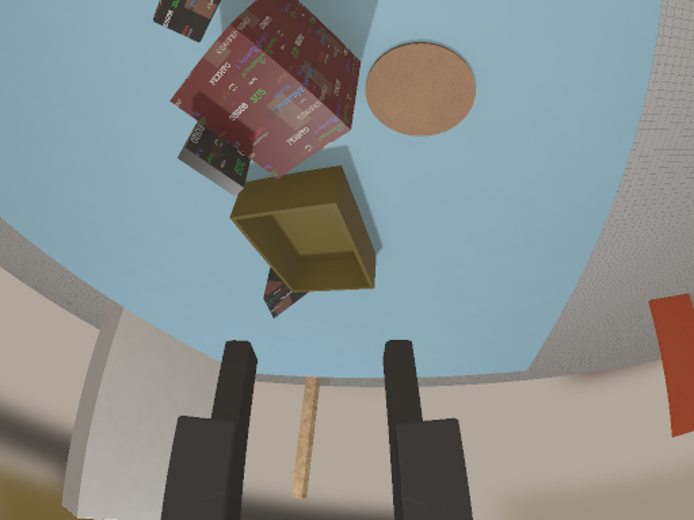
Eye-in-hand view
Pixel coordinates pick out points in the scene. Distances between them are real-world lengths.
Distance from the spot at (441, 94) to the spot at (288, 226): 27.7 centimeters
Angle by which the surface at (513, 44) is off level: 0°
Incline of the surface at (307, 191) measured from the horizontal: 90°
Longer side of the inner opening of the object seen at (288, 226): 17.8 centimeters
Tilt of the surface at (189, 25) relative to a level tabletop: 0°
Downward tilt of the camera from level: 32°
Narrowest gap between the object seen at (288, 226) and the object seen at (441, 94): 7.6 centimeters
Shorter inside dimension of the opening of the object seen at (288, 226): 12.0 centimeters
